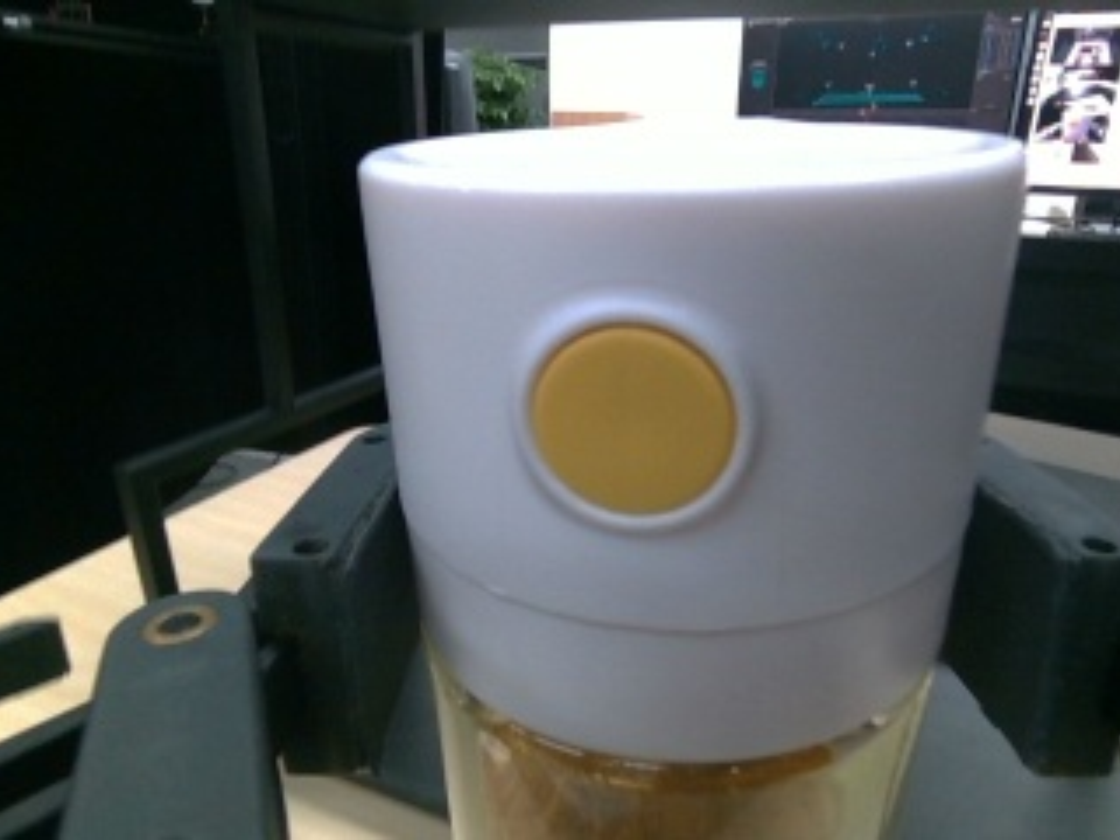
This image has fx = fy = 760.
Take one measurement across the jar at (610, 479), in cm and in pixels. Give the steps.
Actual size ≈ 5.5 cm
Edge pixels: (400, 482), (974, 475)
Size in pixels = √((974 - 400)² + (482 - 475)²) = 574 px
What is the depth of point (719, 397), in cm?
5.7
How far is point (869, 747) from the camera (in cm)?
7.4
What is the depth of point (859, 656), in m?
0.069
